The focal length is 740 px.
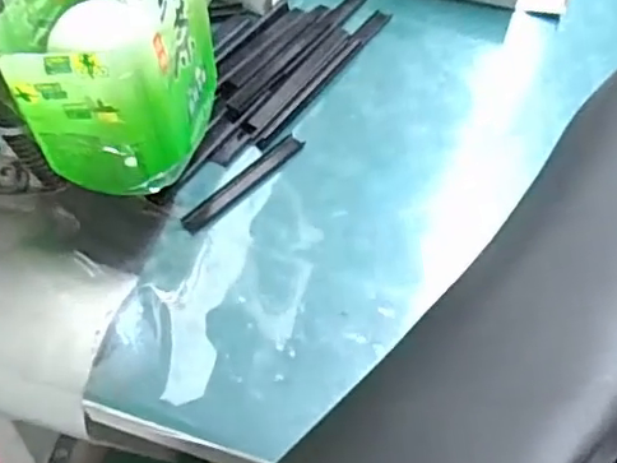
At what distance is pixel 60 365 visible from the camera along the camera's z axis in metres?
0.358

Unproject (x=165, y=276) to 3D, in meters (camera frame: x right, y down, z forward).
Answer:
(-0.076, 0.024, 0.386)

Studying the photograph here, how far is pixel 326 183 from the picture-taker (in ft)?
1.442

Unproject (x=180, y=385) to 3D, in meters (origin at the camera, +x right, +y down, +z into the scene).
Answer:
(-0.063, 0.075, 0.355)

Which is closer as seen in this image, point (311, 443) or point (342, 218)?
point (311, 443)

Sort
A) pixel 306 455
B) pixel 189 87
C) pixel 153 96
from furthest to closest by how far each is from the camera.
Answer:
pixel 189 87, pixel 153 96, pixel 306 455

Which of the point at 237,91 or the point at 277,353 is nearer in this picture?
the point at 277,353

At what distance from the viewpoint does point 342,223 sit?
0.423 meters

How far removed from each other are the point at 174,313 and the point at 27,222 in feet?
0.327

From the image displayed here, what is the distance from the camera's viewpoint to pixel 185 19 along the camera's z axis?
34.9 centimetres

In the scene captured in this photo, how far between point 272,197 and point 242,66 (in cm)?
10.0

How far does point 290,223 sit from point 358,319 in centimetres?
7.0

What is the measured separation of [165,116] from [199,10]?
0.202 ft

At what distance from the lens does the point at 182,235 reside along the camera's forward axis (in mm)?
406

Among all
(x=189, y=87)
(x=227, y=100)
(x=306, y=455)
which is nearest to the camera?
(x=306, y=455)

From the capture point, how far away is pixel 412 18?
0.542m

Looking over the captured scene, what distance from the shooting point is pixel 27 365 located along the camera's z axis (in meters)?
0.358

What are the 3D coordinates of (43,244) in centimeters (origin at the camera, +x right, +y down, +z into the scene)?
(-14.3, 0.7, 39.2)

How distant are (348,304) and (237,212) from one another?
83 mm

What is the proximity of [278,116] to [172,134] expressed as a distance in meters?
0.124

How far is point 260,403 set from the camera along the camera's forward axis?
13.96 inches

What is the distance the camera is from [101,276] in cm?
37.8

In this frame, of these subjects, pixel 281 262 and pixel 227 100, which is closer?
pixel 281 262
